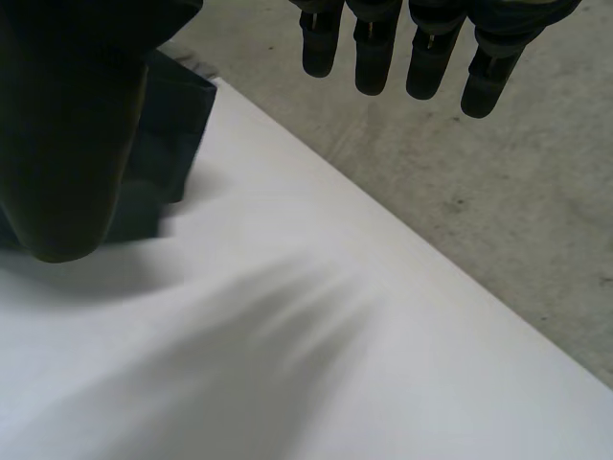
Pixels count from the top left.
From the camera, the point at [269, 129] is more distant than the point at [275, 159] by 8.6 centimetres.
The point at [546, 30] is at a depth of 45.9 centimetres.
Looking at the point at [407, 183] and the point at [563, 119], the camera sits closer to the point at [563, 119].
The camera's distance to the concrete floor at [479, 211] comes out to 53.5 centimetres.
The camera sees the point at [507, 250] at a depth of 52.6 centimetres.
